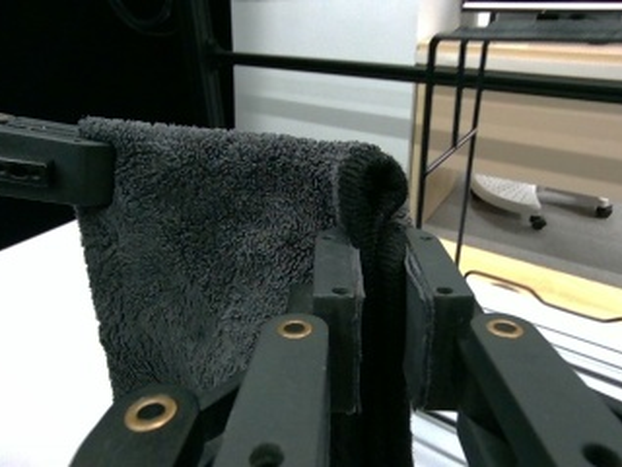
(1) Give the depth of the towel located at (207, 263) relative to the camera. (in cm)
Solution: ~14 cm
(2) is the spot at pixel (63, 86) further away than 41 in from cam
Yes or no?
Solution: yes
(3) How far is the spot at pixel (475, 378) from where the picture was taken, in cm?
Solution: ~7 cm
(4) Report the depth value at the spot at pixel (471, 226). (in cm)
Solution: ~180 cm
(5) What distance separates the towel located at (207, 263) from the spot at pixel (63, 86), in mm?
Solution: ~1549 mm
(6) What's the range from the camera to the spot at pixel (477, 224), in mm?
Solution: ~1805 mm
